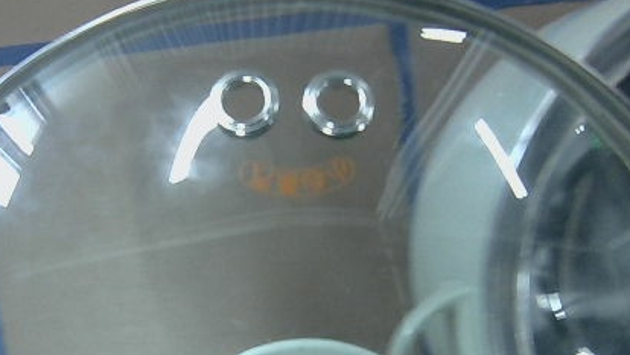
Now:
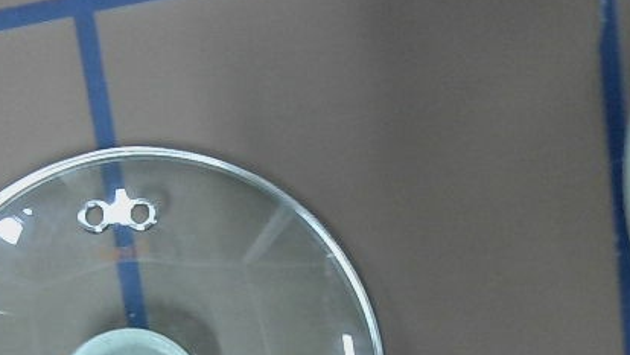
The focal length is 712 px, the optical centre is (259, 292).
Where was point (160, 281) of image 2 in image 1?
[3, 308]
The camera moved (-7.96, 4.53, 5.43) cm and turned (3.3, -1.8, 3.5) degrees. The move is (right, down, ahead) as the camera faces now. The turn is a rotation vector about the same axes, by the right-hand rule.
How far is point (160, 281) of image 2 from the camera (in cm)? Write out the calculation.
Same point in image 1: (3, 308)
Lens distortion: small
With the camera's turn undone = (3, 308) rotated by (-3.3, 1.8, -3.5) degrees = (30, 364)
Shift in x = 30 − 160 = -130 px
Pixels from centre = 30 − 259 = -229 px
Depth = (focal length × move right − pixels from centre × move ahead) ÷ shift = (712 × (-7.96) − (-229) × 5.43) ÷ (-130) = (-5667.52 − (-1243.47)) ÷ (-130) = -4424.05 ÷ (-130) = 34.0 cm
